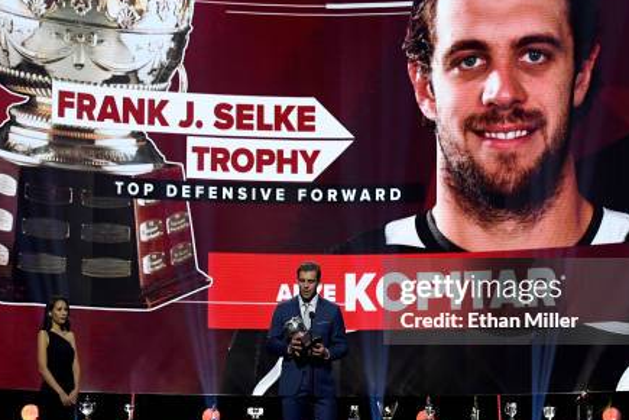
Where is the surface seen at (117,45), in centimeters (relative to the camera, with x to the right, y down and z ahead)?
(-132, -111, 847)

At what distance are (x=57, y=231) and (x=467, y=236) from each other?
2.74 metres

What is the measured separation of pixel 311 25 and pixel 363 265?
1658 millimetres

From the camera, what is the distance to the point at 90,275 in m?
8.34

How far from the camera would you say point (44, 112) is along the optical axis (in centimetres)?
839

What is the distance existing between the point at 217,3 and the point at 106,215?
1.61 metres

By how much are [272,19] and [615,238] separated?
273 cm

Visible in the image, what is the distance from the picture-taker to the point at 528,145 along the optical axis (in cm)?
849

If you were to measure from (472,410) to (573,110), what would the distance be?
211cm

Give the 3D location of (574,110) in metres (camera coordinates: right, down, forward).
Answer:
(1.75, -0.67, 8.49)

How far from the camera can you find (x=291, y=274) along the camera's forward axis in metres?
8.45

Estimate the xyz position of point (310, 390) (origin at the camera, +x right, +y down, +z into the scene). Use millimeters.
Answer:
(-23, 942, 6603)

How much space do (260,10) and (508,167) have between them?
6.48 feet

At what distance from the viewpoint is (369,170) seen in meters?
8.49

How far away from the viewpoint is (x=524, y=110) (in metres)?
8.48

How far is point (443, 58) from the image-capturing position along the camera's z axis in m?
8.50

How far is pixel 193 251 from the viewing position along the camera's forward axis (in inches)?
332

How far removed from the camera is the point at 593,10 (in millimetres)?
8517
